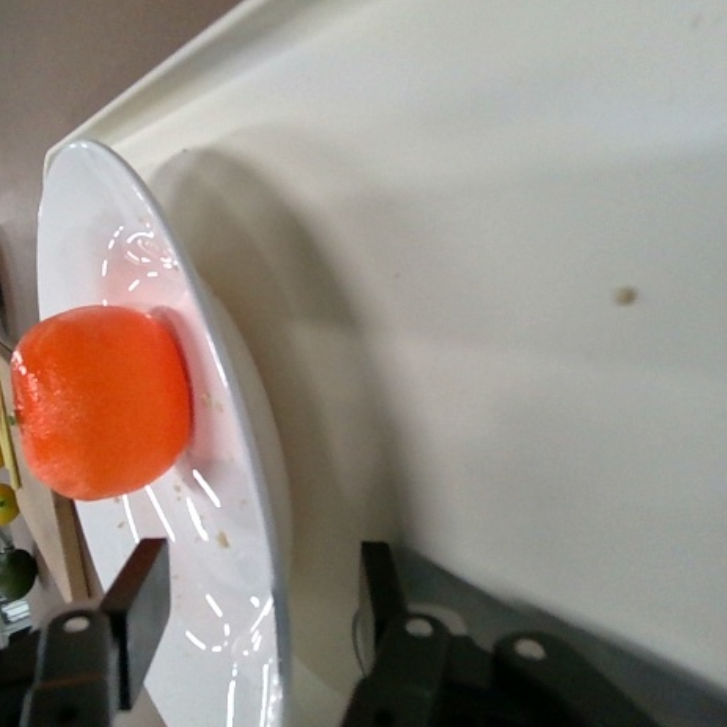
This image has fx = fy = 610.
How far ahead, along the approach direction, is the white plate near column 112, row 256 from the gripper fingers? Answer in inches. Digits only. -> 3.1
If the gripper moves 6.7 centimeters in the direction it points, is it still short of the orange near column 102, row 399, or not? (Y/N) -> N.
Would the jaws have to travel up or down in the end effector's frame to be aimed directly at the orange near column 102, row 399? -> up
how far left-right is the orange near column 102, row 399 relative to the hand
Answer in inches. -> 2.1 left
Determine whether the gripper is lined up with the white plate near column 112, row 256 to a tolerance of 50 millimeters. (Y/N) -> N.
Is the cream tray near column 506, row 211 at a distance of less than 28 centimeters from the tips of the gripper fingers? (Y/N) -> Y.
